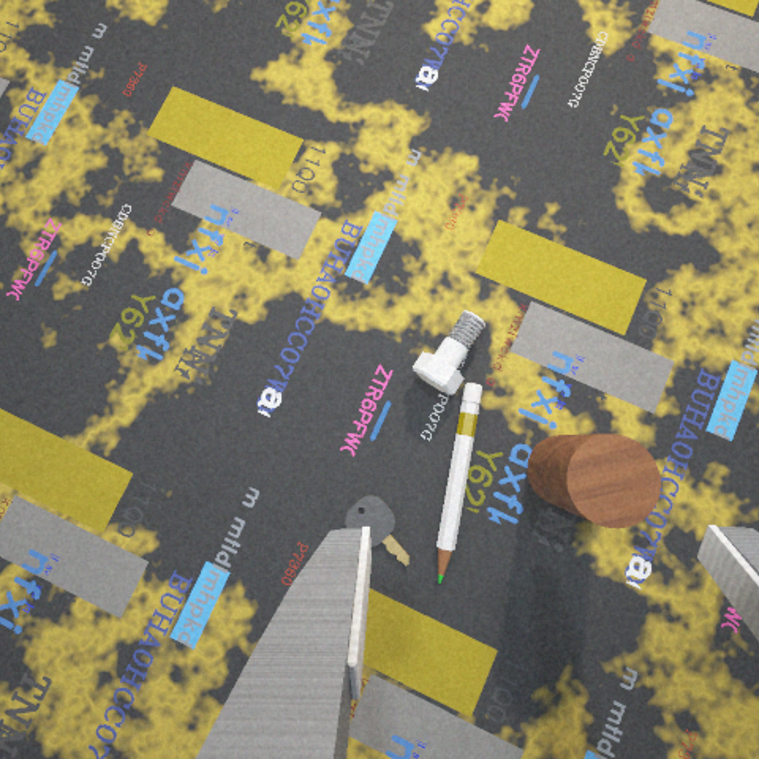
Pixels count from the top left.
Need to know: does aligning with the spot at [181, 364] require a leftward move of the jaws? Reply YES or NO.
YES
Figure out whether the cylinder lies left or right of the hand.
right
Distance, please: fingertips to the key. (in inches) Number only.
6.4
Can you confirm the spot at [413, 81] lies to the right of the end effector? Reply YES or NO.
NO
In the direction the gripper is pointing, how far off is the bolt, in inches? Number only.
6.1
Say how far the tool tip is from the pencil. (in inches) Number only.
5.8
